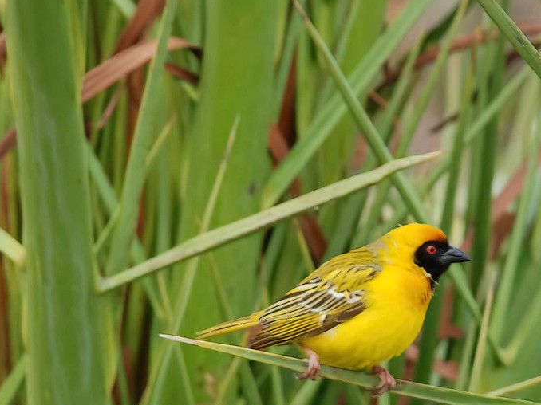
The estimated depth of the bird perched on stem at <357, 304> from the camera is 76.7 centimeters.
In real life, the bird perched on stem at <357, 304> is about 13.4 centimeters long.
